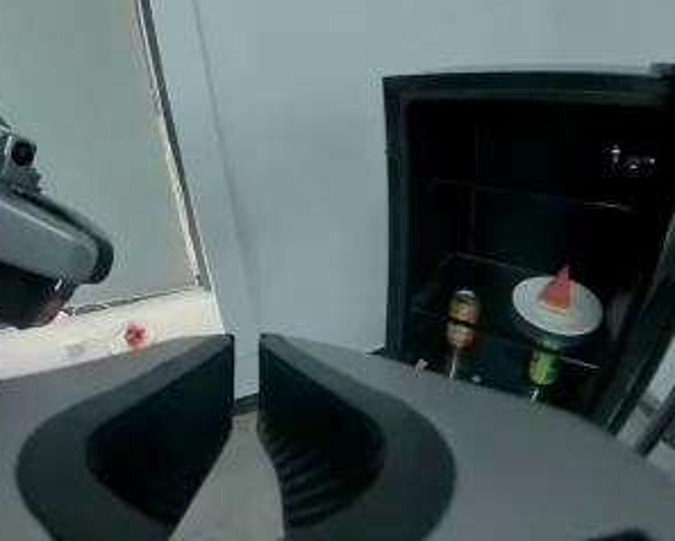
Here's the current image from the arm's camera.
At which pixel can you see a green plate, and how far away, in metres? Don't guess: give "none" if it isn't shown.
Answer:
none
Where in the image do you see a plate, and how far from the camera (in metres)? Don't guess: give "none" if it isn't shown.
Answer:
(537, 312), 0.590 m
